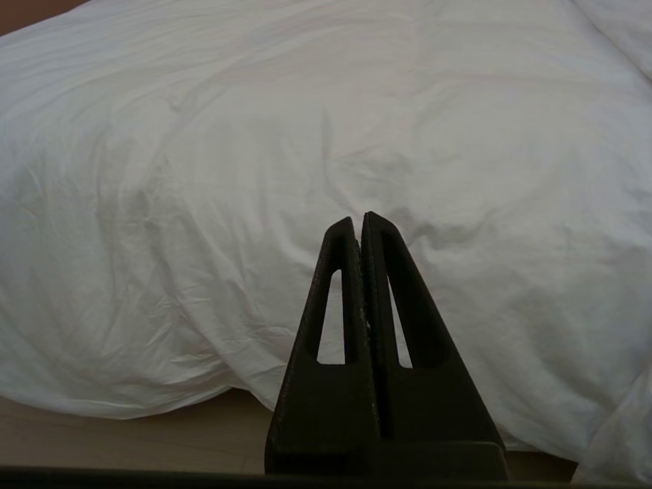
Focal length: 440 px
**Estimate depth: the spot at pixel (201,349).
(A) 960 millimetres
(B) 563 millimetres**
B

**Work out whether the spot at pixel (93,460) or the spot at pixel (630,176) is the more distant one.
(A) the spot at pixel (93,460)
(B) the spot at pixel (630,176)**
A

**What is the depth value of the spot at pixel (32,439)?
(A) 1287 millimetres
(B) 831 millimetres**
B

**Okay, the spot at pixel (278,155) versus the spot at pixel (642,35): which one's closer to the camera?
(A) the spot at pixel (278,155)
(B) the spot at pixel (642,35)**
A

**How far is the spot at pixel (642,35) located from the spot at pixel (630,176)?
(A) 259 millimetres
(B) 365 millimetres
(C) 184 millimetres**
B

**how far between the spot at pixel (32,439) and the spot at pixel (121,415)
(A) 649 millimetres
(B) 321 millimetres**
B

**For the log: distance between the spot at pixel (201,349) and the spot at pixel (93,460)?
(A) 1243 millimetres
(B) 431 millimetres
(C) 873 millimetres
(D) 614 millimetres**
B

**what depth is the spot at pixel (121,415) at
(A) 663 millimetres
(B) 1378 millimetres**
A

